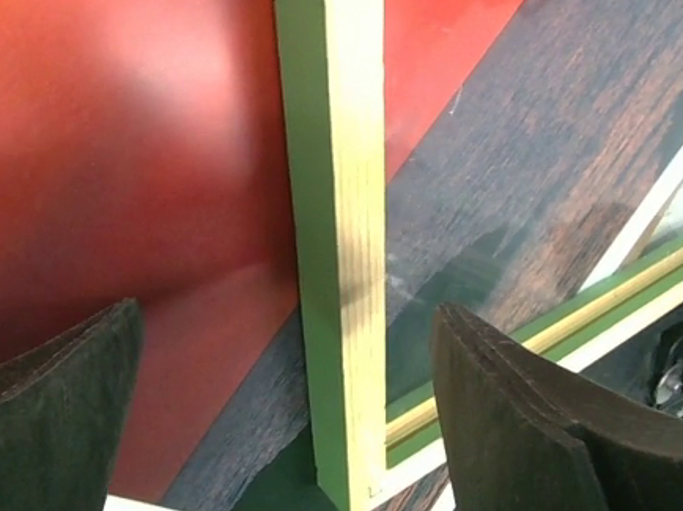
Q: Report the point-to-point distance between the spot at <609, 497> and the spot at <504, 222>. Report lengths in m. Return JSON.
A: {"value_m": 0.166}
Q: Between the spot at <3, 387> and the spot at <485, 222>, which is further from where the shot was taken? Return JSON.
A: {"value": "spot at <485, 222>"}
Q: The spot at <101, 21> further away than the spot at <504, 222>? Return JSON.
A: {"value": false}
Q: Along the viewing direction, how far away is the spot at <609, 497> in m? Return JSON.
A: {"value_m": 0.064}
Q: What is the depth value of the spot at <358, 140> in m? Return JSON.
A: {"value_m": 0.139}
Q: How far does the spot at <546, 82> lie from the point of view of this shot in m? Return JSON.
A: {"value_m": 0.205}
